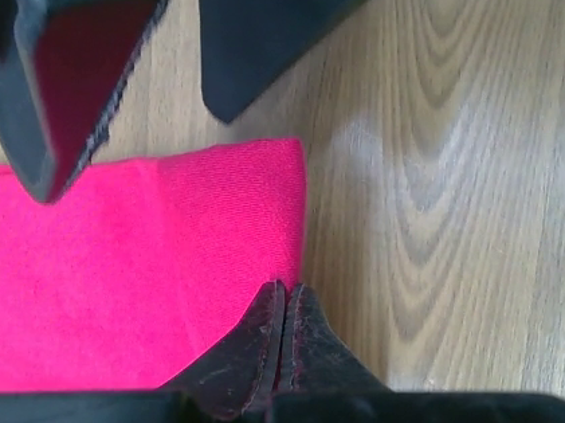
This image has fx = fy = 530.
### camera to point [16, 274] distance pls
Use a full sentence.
In camera coordinates, point [16, 274] has a depth of 0.235m.

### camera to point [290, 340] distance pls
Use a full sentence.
In camera coordinates, point [290, 340] has a depth of 0.099m.

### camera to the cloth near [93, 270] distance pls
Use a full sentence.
In camera coordinates, the cloth near [93, 270] has a depth of 0.222m.

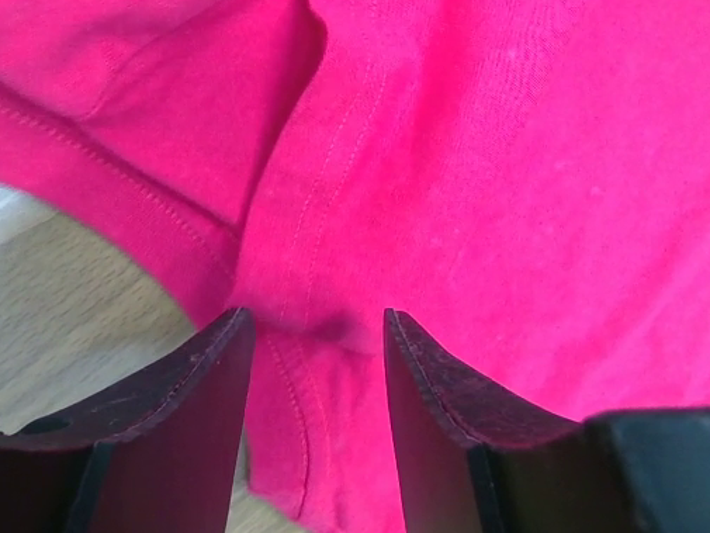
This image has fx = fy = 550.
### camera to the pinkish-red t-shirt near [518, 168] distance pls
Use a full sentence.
In camera coordinates, the pinkish-red t-shirt near [518, 168] has a depth of 0.195m.

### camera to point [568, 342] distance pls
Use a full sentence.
In camera coordinates, point [568, 342] has a depth of 0.228m.

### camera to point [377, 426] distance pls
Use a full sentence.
In camera coordinates, point [377, 426] has a depth of 0.200m.

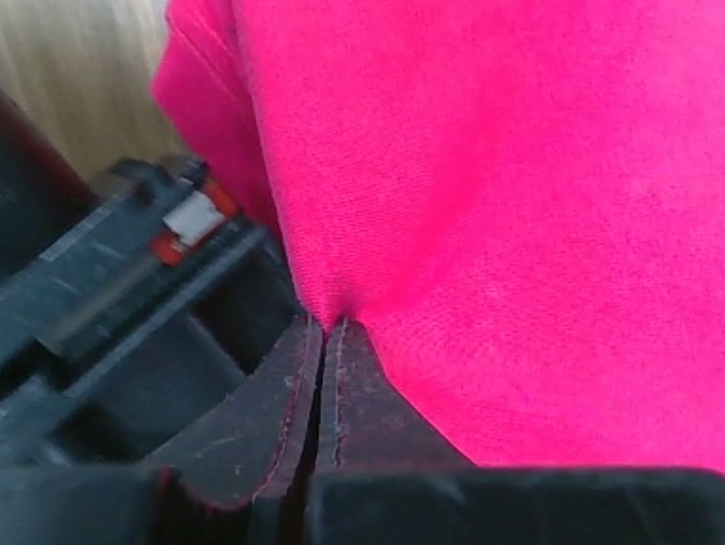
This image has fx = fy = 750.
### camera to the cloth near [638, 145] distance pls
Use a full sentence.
In camera coordinates, the cloth near [638, 145] has a depth of 0.193m.

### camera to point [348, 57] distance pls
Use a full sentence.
In camera coordinates, point [348, 57] has a depth of 0.165m.

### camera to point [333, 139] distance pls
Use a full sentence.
In camera coordinates, point [333, 139] has a depth of 0.156m.

